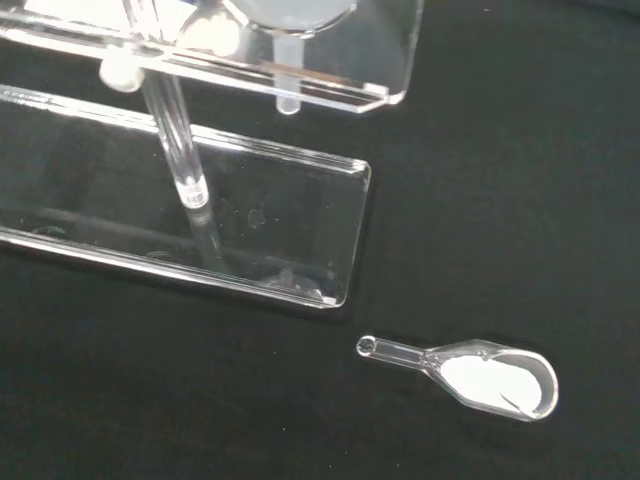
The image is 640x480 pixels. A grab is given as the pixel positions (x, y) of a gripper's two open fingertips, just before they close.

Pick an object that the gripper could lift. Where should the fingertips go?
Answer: [[475, 325], [478, 427]]

